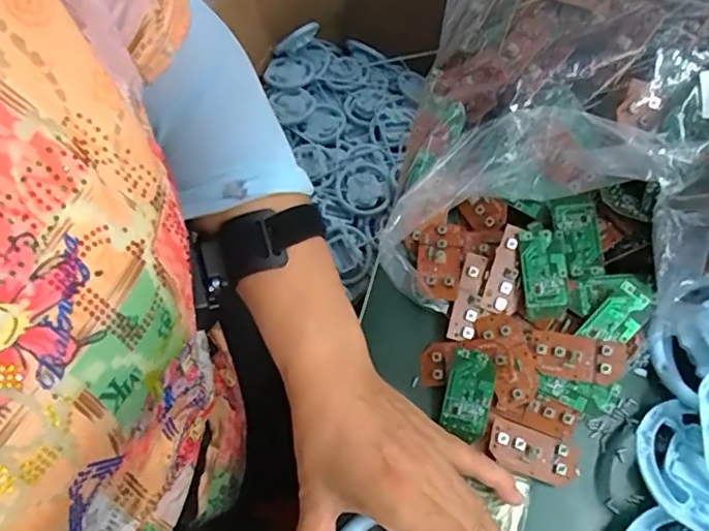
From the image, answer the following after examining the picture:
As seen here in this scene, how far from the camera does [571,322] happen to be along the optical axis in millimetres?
410

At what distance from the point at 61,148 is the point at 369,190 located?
90.2cm

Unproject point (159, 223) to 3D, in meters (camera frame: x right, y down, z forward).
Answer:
(-0.078, -0.017, 0.238)

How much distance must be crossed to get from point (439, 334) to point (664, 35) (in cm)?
25.1

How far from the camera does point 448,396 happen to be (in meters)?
0.389

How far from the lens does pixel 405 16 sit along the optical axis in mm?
1150

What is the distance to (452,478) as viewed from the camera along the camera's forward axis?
1.049ft

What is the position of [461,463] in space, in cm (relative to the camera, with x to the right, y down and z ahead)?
(6.1, 11.3, 34.0)

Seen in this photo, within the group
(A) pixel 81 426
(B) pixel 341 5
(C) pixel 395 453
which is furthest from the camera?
(B) pixel 341 5

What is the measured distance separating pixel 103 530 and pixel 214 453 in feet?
0.483

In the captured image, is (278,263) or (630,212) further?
(630,212)

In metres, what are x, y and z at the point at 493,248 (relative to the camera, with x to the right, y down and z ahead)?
(0.098, -0.012, 0.422)

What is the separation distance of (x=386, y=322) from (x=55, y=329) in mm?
254

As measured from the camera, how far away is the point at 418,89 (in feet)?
4.176

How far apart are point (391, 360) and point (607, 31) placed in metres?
0.285

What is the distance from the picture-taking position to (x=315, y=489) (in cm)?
31.7

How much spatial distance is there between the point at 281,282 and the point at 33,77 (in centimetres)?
16.7

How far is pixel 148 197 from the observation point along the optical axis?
23.6cm

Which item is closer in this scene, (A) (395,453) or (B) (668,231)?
(A) (395,453)

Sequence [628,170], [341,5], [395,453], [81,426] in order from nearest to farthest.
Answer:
[81,426] < [395,453] < [628,170] < [341,5]

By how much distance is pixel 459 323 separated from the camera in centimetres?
40.9

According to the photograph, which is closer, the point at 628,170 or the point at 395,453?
the point at 395,453

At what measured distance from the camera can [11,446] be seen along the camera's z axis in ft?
0.627
